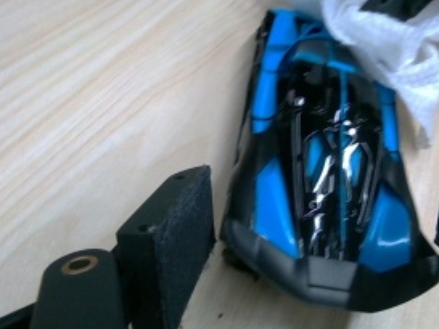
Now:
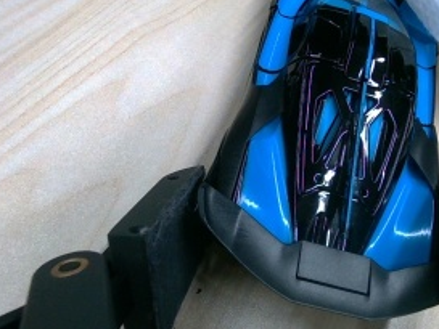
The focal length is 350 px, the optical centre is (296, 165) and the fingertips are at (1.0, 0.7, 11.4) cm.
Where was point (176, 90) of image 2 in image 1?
[186, 141]
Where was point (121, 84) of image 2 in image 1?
[139, 138]
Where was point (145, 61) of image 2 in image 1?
[158, 117]
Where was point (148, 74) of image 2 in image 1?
[162, 128]
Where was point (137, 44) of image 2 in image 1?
[150, 102]
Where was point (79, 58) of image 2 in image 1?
[101, 117]
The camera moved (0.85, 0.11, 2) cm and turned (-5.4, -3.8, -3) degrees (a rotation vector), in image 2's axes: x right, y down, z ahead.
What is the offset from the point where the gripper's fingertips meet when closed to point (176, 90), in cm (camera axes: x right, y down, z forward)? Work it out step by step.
Match in image 1: (186, 141)
Lens distortion: small
Corrected for the turn = (186, 141) rotated by (5.4, 3.8, 3) degrees = (212, 103)
Shift in x = 212 - 176 = 36 px
Pixels from centre = 212 - 296 = -84 px
Depth = (focal length * move right - pixels from centre * move ahead) / shift = (350 * 0.85 - (-84) * 2) / 36 = (297.5 - (-168)) / 36 = 465.5 / 36 = 12.9 cm
Right of the camera = (x - centre x) * depth / focal length = (176 - 296) * 12.9 / 350 = -4.4 cm
Down from the camera = (y - centre y) * depth / focal length = (90 - 165) * 12.9 / 350 = -2.8 cm
Offset = (right, down, depth) - fingertips = (-4.4, -2.8, 12.9) - (1.0, 0.7, 11.4) = (-5.4, -3.5, 1.5) cm
Between the fingers? no
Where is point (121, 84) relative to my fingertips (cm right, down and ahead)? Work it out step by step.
Match in image 1: (139, 138)
Lens distortion: small
Corrected for the turn = (139, 138) rotated by (5.4, 3.8, 3) degrees = (167, 98)
Shift in x = 167 - 121 = 46 px
Pixels from centre = 167 - 296 = -129 px
Depth = (focal length * move right - pixels from centre * move ahead) / shift = (350 * 0.85 - (-129) * 2) / 46 = (297.5 - (-258)) / 46 = 555.5 / 46 = 12.1 cm
Right of the camera = (x - centre x) * depth / focal length = (121 - 296) * 12.1 / 350 = -6.0 cm
Down from the camera = (y - centre y) * depth / focal length = (84 - 165) * 12.1 / 350 = -2.8 cm
Offset = (right, down, depth) - fingertips = (-6.0, -2.8, 12.1) - (1.0, 0.7, 11.4) = (-7.0, -3.5, 0.7) cm
Between the fingers? no
